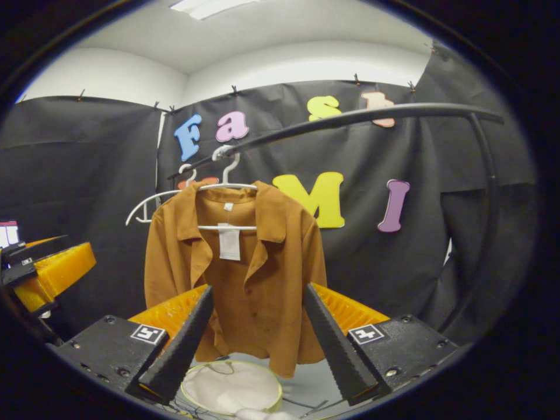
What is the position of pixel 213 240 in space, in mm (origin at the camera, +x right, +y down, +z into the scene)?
(-148, 76, 395)

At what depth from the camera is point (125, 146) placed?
2.692 feet

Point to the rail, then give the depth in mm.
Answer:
(350,119), 199 mm

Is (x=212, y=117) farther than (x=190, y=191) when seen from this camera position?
Yes

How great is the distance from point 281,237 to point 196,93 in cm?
224.9

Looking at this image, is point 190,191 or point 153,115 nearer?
point 190,191

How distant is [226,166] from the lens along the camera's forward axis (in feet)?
3.32

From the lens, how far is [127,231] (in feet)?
2.78

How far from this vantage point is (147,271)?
337mm

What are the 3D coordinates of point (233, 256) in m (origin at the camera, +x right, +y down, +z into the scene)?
(-0.102, 0.117, 0.394)

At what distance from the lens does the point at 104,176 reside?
718mm

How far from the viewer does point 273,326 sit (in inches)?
15.00

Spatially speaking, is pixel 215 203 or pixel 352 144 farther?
pixel 352 144

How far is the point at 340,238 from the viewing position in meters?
0.90

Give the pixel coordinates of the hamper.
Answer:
(231,388)

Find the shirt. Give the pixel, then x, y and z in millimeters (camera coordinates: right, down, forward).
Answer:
(239, 274), at (-89, 166, 396)

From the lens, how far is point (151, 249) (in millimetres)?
348

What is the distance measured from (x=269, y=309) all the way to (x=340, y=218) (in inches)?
25.17

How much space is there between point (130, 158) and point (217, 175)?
2.037 ft

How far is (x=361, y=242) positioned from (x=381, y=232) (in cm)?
12.3
